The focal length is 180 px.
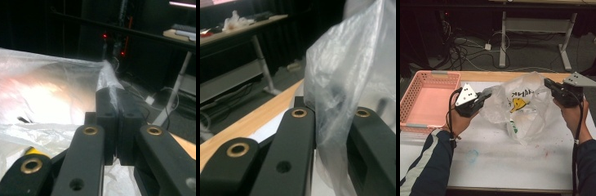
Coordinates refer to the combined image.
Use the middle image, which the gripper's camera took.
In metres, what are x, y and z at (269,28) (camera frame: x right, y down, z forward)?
(-0.179, -0.450, 1.157)

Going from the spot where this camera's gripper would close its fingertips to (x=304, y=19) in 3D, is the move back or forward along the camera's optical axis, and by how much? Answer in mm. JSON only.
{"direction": "forward", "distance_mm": 1307}

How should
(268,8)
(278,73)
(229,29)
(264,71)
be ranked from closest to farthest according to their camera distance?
(229,29) < (264,71) < (268,8) < (278,73)

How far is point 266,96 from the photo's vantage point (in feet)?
6.18

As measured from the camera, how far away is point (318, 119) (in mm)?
89

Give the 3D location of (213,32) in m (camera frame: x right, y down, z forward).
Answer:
(-0.544, -0.426, 1.188)

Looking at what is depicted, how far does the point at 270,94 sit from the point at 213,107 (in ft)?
1.96

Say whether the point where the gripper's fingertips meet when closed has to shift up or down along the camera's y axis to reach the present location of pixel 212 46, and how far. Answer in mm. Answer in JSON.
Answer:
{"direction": "up", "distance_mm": 263}

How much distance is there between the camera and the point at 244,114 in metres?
1.68

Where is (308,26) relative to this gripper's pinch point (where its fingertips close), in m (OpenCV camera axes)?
(0.080, -0.582, 1.344)

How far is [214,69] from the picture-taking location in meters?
1.55

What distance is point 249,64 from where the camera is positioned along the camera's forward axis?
1726mm

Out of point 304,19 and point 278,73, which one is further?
point 278,73

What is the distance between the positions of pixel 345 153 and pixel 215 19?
5.851ft

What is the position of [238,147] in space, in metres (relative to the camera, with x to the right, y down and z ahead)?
(-0.020, 0.017, 0.063)

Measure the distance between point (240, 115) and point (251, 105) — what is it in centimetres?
16.0

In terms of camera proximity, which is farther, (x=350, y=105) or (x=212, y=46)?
(x=212, y=46)

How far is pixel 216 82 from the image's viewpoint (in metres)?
1.57

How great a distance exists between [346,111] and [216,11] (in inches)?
68.93

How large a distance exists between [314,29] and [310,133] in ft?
4.83

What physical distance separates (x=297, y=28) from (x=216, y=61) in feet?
4.28

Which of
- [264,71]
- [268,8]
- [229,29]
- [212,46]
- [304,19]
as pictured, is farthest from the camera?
[268,8]

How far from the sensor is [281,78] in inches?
86.67

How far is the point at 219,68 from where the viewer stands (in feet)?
5.18

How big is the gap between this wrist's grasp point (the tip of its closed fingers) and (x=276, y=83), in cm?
202.6

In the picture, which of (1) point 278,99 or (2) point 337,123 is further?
(1) point 278,99

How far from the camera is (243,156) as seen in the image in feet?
0.19
